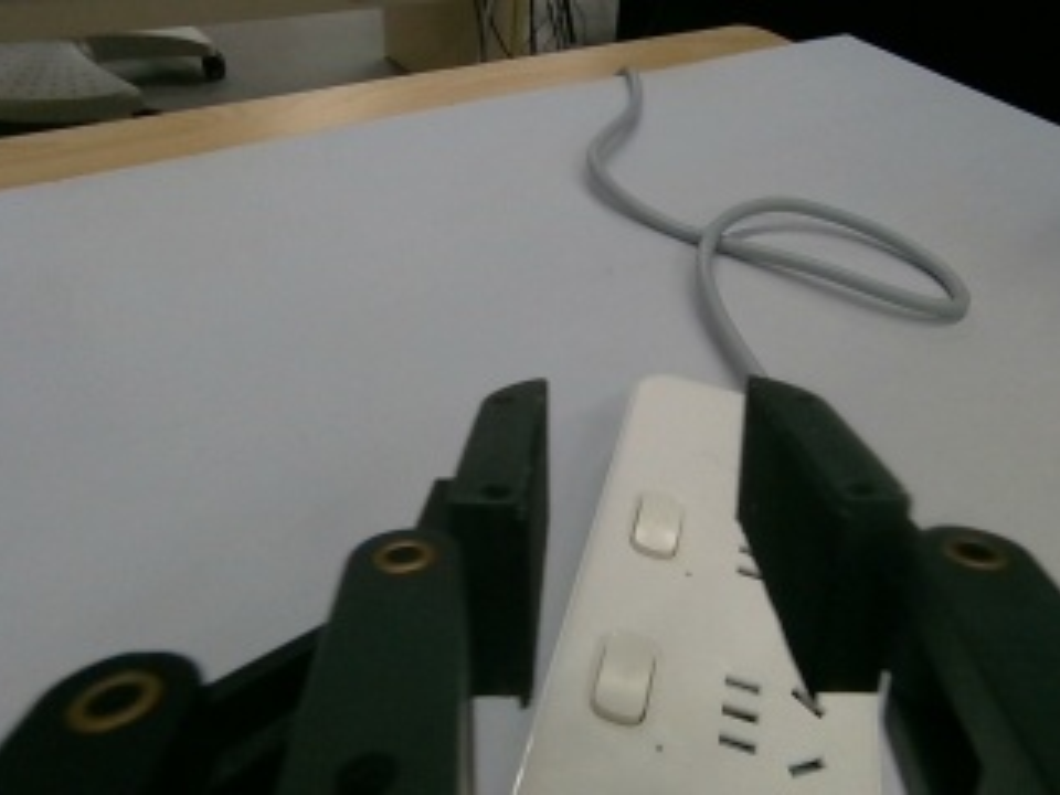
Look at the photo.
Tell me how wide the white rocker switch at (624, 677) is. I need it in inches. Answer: Just about 0.4 inches.
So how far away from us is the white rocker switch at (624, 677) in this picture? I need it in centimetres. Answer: The depth is 15.1 centimetres.
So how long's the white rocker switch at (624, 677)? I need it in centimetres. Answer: Roughly 1.8 centimetres.
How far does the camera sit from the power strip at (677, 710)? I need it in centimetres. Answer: 14.9 centimetres.
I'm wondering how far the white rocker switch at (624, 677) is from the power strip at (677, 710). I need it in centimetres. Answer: My estimate is 1.3 centimetres.
